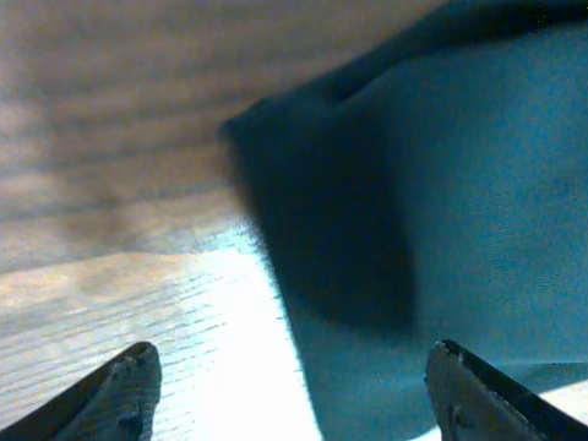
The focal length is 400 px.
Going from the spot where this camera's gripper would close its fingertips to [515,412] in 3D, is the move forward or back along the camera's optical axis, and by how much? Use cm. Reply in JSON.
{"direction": "back", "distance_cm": 3.2}

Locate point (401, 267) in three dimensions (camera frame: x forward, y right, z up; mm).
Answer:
(140, 38, -17)

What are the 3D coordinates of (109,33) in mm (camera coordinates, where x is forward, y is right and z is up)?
(112, -52, 53)

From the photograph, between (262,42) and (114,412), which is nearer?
(114,412)

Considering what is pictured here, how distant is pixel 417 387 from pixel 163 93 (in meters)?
0.14

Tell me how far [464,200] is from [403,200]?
2.2cm

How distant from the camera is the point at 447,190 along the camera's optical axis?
0.14 meters

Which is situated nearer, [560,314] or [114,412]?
[114,412]

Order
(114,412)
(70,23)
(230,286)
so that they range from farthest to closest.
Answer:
(230,286), (70,23), (114,412)

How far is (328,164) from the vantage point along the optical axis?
0.13 metres

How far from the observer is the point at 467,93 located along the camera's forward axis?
0.417ft

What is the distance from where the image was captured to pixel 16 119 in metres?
0.11

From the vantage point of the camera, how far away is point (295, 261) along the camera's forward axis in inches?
5.31

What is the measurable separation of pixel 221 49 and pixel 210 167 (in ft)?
0.11

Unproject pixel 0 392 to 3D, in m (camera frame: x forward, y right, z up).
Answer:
(0.130, -0.097, -0.057)

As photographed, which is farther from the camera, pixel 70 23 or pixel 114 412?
pixel 70 23

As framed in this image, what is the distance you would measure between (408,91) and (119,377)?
110 mm

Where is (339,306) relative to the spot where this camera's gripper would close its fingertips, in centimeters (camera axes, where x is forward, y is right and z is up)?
(4.5, 1.7, 0.3)

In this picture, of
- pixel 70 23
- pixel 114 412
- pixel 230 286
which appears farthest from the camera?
pixel 230 286

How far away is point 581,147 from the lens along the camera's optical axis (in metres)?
0.14

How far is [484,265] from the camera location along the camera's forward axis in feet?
0.47

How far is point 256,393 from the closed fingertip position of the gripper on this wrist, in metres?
0.06

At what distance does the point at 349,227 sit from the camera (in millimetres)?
134

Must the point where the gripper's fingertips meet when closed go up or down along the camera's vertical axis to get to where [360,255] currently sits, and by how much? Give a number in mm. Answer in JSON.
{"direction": "up", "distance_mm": 22}

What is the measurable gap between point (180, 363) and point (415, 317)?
0.09m

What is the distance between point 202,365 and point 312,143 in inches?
3.35

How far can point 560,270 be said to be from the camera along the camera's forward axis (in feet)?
0.48
